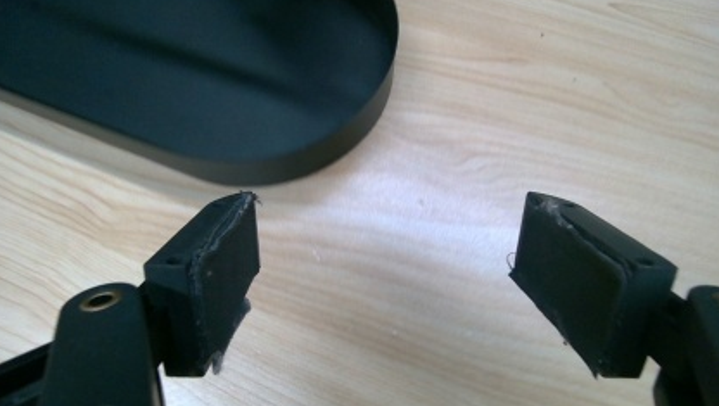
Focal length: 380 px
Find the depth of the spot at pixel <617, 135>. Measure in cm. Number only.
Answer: 19.8
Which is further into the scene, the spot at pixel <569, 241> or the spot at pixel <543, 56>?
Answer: spot at pixel <543, 56>
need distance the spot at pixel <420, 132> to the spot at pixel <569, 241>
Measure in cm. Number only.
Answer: 12.8
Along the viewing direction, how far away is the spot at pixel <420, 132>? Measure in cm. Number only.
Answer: 19.9
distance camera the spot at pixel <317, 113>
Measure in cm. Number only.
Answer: 20.1
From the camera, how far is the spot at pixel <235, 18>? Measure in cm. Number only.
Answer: 22.7
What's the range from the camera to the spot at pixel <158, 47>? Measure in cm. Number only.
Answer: 22.0
